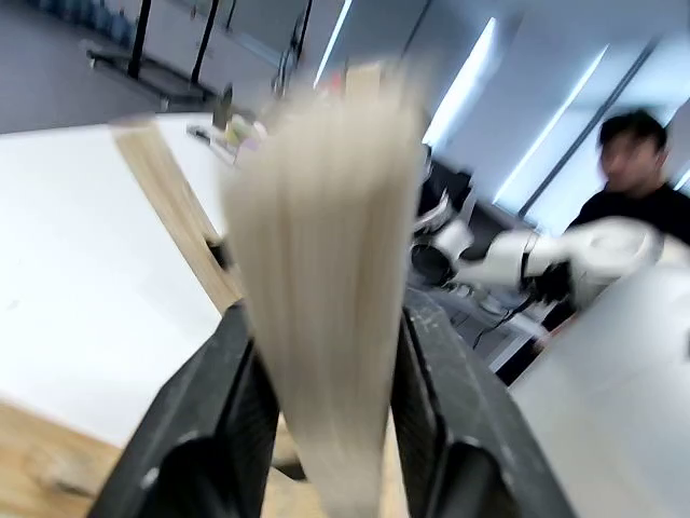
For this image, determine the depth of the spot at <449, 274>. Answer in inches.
17.7
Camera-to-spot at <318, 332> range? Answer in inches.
2.4
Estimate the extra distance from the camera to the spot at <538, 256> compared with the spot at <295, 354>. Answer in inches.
12.6
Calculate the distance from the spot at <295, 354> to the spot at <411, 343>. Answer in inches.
0.9
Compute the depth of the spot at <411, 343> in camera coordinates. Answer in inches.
2.4
